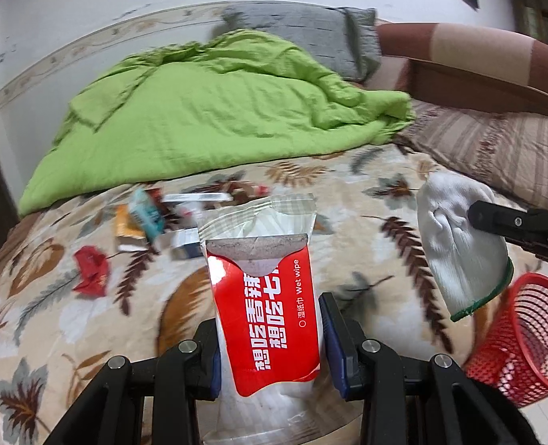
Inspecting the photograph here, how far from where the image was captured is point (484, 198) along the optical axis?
11.9 centimetres

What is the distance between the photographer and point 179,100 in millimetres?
597

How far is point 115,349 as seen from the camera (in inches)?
7.52

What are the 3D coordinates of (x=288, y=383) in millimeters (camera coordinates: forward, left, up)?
(81, -6, -63)

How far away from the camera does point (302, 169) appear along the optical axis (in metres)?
0.554

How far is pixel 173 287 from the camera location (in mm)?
274

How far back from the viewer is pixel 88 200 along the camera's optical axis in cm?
46.1

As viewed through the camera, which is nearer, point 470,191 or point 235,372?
point 235,372

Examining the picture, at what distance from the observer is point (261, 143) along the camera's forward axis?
0.615m

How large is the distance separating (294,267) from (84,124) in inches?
30.12

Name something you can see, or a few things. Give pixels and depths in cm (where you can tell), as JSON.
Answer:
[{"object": "striped pillow", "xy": [493, 146]}, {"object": "grey pillow", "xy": [305, 30], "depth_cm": 74.0}, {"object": "red mesh trash basket", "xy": [529, 349]}, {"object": "crumpled red wrapper", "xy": [90, 269], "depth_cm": 26.0}, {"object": "green quilt", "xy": [209, 110], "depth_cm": 61.9}]

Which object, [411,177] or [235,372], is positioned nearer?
[235,372]

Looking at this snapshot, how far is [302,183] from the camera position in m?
0.492

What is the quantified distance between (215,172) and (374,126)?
0.503 metres

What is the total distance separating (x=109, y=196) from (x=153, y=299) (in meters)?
0.373

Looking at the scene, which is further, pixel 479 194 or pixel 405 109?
pixel 405 109

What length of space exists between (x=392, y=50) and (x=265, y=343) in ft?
4.050

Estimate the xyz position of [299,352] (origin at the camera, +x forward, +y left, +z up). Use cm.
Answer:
(8.5, -1.0, -5.0)
